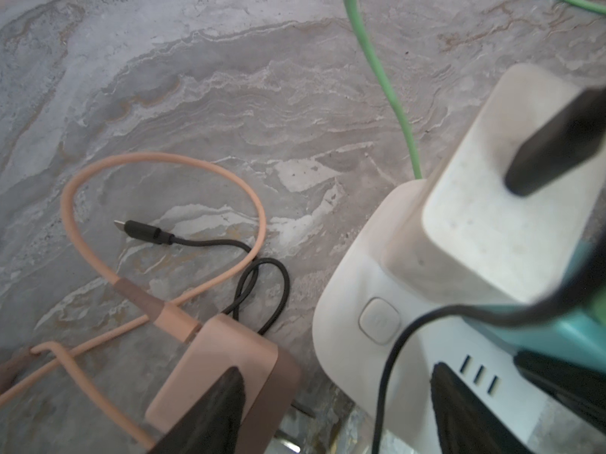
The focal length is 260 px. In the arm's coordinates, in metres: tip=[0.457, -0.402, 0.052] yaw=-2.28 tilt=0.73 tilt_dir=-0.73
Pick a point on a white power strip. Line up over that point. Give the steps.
White power strip: at (342, 314)
Going straight down, the gripper lands at: (335, 375)
Gap right in the picture ≈ 0.003 m
Gap up in the picture ≈ 0.021 m
Picture right, in the arm's axes = (cos(yaw), sin(yaw)) = (cos(-2.28), sin(-2.28)) = (-0.651, -0.759)
Picture up, in the arm's axes = (-sin(yaw), cos(yaw)) = (0.759, -0.651)
Move = gap right × picture right + gap up × picture up = 0.003 × (-0.651, -0.759) + 0.021 × (0.759, -0.651) = (0.014, -0.016) m
New position = tip + move = (0.457, -0.402) + (0.014, -0.016) = (0.471, -0.418) m
Distance to move = √(0.014² + (-0.016)²) = 0.021 m
Lined up before moving (within 0.02 m)? 0.021 ≥ 0.02, so no
